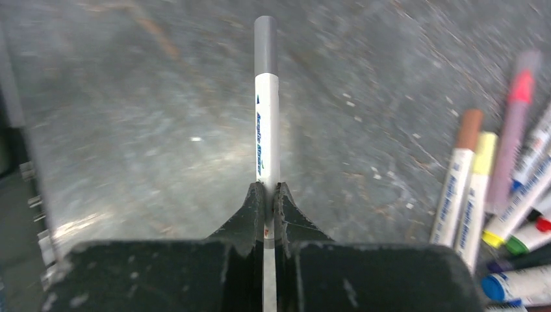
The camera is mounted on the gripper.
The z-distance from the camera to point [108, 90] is 0.262 m.
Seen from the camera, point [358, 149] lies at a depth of 0.220 m.
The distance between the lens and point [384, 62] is 0.223 m.
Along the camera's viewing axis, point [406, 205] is 0.210 m out.
